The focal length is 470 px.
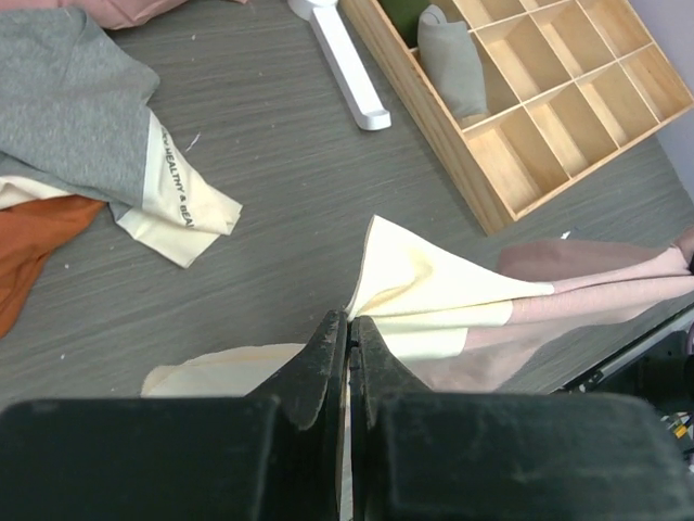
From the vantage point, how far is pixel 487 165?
22.42 inches

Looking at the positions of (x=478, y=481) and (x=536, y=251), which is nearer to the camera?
(x=478, y=481)

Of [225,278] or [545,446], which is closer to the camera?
[545,446]

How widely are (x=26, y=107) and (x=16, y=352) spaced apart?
18.9 centimetres

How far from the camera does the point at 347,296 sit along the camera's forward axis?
1.510ft

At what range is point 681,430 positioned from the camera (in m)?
0.555

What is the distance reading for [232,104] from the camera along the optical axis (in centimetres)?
47.9

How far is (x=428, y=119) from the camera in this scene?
534mm

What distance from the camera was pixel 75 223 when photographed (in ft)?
1.211

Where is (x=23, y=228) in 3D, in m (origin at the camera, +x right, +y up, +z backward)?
(-0.239, 0.024, -0.346)

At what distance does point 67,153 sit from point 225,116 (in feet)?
0.511

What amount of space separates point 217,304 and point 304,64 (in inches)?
11.32

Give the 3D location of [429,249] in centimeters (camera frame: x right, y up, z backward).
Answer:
(2.6, 0.4, -14.4)

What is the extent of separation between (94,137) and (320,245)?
0.704 ft

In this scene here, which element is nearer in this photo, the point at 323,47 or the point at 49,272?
the point at 49,272

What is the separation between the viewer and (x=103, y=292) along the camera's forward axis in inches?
15.25

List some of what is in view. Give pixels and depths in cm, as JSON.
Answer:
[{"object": "dark roll", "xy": [451, 65], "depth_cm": 51.1}]

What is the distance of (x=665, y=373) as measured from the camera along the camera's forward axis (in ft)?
1.682
